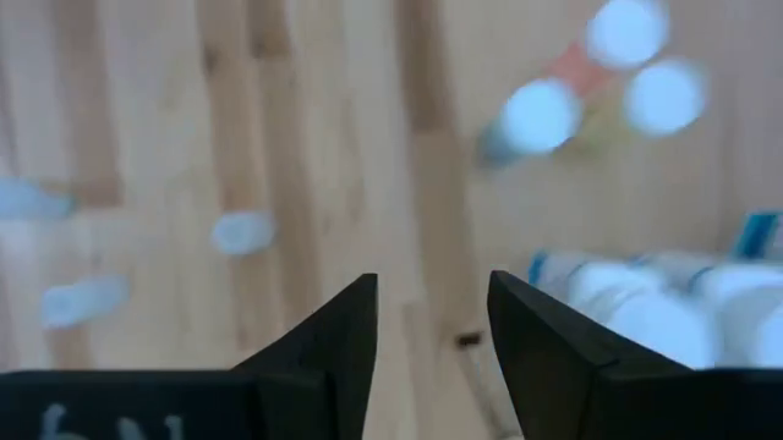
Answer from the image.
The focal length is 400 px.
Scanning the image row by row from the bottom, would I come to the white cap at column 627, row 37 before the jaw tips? no
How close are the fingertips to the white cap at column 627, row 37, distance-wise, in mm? 124 mm
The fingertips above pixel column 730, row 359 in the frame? yes
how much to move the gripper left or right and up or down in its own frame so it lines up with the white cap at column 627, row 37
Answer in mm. right 77 mm; up 69 mm
